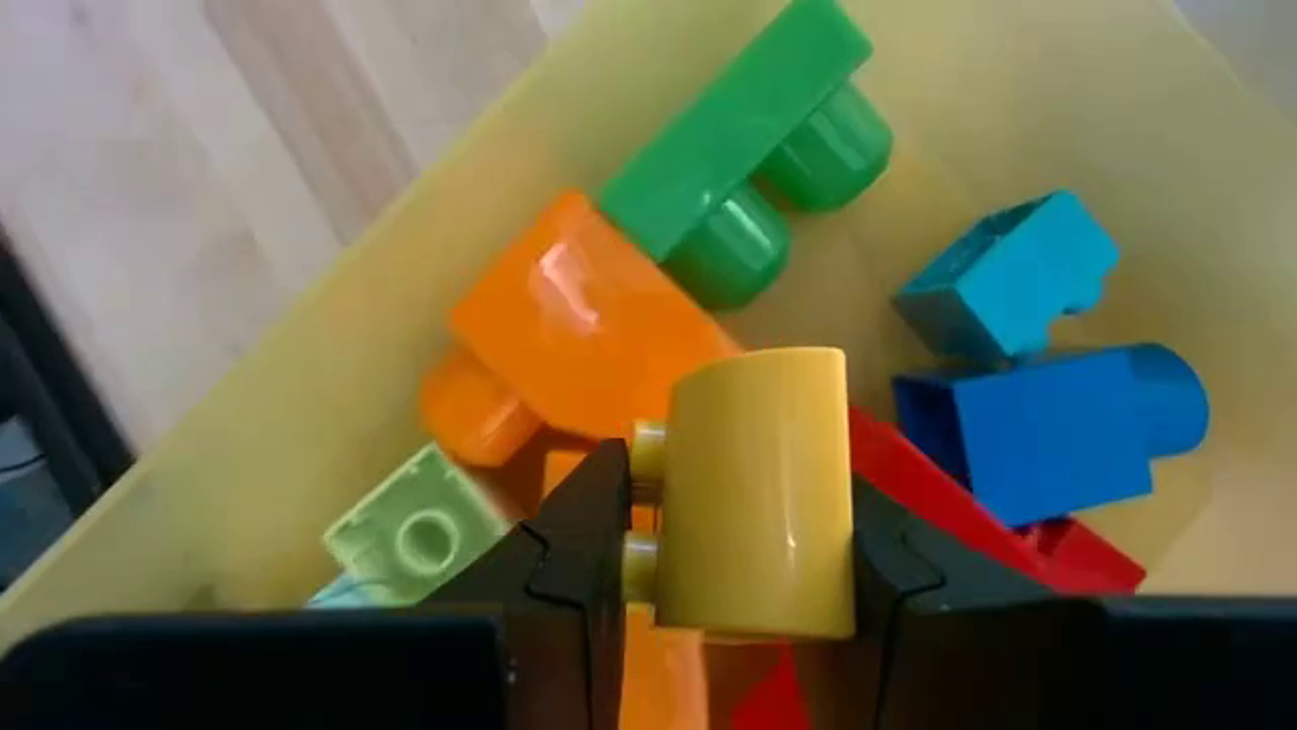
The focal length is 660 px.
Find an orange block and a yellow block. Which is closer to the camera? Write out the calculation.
Orange block: pixel (558, 327), depth ≈ 12.9 cm
Yellow block: pixel (760, 487), depth ≈ 7.2 cm
Depths: 7.2 < 12.9
Closer to the camera: yellow block
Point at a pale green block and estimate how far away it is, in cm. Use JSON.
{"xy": [416, 530], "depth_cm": 13.9}
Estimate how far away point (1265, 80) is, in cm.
16.6
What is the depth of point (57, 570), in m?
0.162
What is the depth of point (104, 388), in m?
0.164
